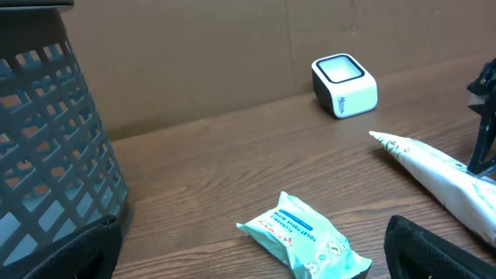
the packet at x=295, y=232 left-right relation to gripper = right
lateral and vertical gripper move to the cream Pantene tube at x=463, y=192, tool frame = right: 20.7 cm, down: 7.8 cm
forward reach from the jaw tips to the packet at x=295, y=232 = 11.2 cm
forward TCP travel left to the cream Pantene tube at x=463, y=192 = 12.2 cm
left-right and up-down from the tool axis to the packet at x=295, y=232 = right: 4.6 cm, down: 11.9 cm
